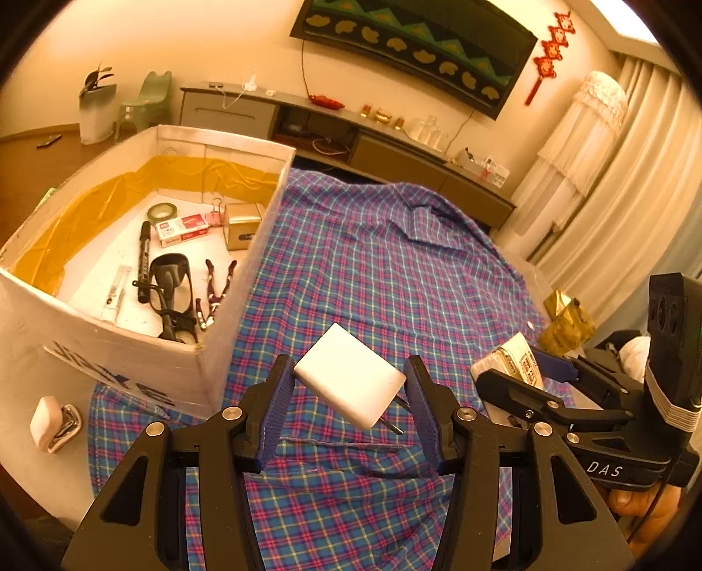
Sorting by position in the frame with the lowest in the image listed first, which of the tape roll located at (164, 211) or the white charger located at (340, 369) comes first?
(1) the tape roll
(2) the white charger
2

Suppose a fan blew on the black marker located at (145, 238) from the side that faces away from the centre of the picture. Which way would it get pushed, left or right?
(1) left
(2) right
2

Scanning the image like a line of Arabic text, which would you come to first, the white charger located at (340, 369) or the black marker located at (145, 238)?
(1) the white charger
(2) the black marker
1

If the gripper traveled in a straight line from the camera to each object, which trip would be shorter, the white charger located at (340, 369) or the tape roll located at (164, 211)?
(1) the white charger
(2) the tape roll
1

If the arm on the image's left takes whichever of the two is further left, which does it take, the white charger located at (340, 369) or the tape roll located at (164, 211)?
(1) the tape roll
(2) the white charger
1

